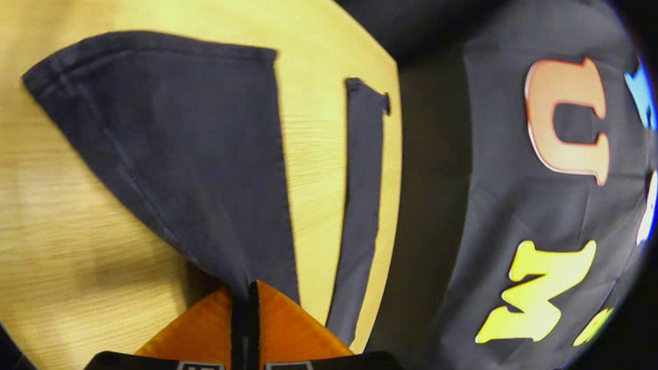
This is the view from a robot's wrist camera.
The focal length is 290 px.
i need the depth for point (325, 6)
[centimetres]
31.6
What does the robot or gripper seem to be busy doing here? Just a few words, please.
Handling or folding dark fabric
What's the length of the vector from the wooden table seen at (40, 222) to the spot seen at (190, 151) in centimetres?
9.2
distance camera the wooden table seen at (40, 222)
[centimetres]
7.1
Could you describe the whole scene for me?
A gripper with orange fingers reaches in from the bottom edge over a pale yellow wooden surface, where dark fabric is lying. A narrow dark strip lies to the right of the larger piece of fabric. On the far right is a black surface with colorful letter shapes, including an orange U and a yellow M.
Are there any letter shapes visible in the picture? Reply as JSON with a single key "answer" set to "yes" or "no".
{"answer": "yes"}
